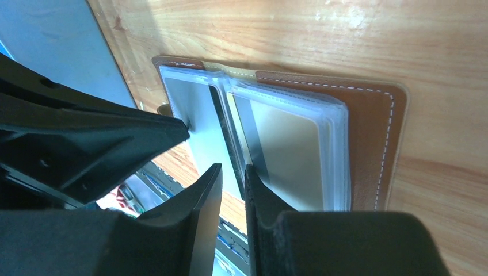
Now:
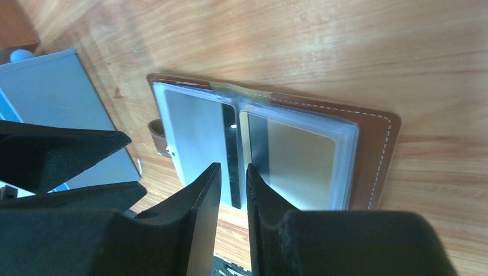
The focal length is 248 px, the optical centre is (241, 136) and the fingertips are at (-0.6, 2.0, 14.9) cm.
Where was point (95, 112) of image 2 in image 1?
[93, 42]
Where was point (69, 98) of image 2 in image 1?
[60, 21]
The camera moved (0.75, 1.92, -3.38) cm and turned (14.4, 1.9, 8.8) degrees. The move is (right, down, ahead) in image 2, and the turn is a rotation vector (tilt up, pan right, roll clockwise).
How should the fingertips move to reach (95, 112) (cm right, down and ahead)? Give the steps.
Match in image 1: (93, 42)
Lens distortion: small
With the camera's turn undone = (93, 42) rotated by (-14.4, -1.9, -8.8) degrees = (82, 130)
Parallax in y = 130 - 112 = 18 px
Pixels from centre = 130 - 136 = -6 px
Depth = (focal length * move down - pixels from centre * move ahead) / parallax = (248 * 1.92 - (-6) * (-3.38)) / 18 = (476.16 - 20.28) / 18 = 455.88 / 18 = 25.3 cm
Right of the camera = (x - centre x) * depth / focal length = (95 - 241) * 25.3 / 248 = -14.9 cm
Down from the camera = (y - centre y) * depth / focal length = (112 - 136) * 25.3 / 248 = -2.4 cm
From the fingertips = (right, down, depth) - fingertips = (-14.9, -2.4, 25.3) - (-0.6, 2.0, 14.9) = (-14.3, -4.4, 10.4) cm
Would closing now pinch that exact spot? no
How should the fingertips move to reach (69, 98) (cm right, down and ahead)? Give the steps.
Match in image 1: (60, 21)
Lens distortion: small
With the camera's turn undone = (60, 21) rotated by (-14.4, -1.9, -8.8) degrees = (49, 116)
Parallax in x = 49 - 69 = -20 px
Pixels from centre = 49 - 241 = -192 px
Depth = (focal length * move right - pixels from centre * move ahead) / parallax = (248 * 0.75 - (-192) * (-3.38)) / (-20) = (186 - 648.96) / (-20) = -462.96 / (-20) = 23.1 cm
Right of the camera ≈ -16.2 cm
Down from the camera ≈ -3.6 cm
From the fingertips = (right, down, depth) - fingertips = (-16.2, -3.6, 23.1) - (-0.6, 2.0, 14.9) = (-15.6, -5.6, 8.2) cm
Would closing now pinch that exact spot? no
